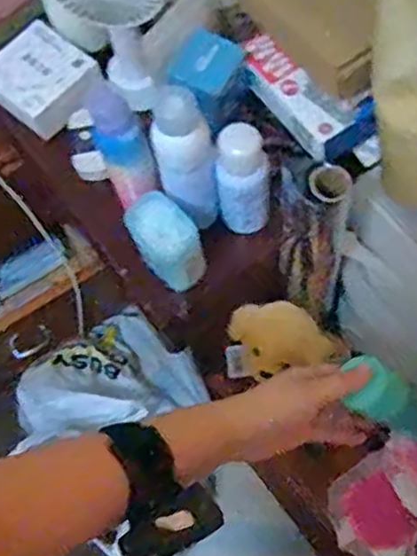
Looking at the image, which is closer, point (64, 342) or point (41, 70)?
point (41, 70)

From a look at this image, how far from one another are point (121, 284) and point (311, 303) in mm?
647

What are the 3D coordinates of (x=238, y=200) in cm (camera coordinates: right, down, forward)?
(3.0, -7.1, 67.4)

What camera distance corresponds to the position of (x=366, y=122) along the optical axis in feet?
2.164

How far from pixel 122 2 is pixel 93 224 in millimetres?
616

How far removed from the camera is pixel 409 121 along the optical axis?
23.41 inches

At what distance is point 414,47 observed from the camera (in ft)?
1.804

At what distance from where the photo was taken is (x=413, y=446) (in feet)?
2.430

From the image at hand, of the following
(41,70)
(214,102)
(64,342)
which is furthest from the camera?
(64,342)

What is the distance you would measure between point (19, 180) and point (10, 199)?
34 mm

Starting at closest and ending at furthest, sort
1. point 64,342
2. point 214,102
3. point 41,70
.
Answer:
point 214,102
point 41,70
point 64,342

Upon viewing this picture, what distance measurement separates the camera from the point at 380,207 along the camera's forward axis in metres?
0.675

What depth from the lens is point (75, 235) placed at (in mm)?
1277

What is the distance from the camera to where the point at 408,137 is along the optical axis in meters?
0.604

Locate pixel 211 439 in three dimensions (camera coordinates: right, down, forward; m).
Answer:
(0.003, 0.119, 0.503)

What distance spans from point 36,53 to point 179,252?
11.53 inches

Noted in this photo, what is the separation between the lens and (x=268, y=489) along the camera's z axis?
31.23 inches

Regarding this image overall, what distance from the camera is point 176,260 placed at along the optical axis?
66.9cm

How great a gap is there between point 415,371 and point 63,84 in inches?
19.20

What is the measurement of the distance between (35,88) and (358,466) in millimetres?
543

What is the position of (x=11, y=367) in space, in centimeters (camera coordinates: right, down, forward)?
(-35.7, 16.9, 130.0)

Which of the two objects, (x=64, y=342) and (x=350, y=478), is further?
(x=64, y=342)
